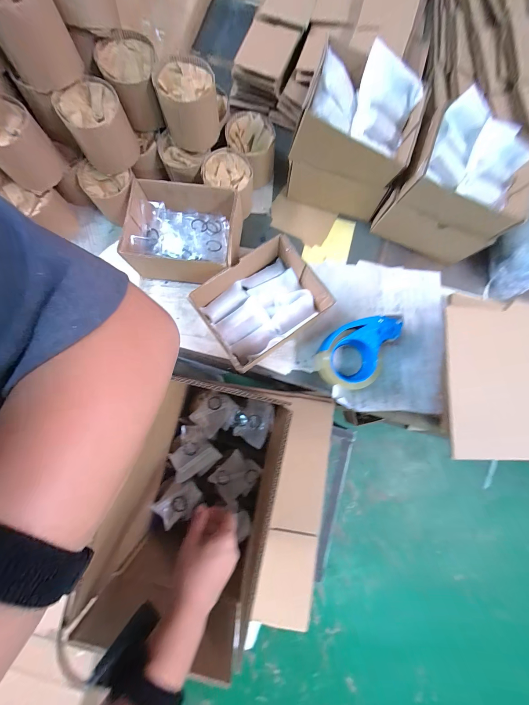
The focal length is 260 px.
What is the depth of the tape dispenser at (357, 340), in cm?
48.6
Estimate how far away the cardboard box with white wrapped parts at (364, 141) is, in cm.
47.5
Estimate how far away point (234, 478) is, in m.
0.565
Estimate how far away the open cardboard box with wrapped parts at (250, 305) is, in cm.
47.9
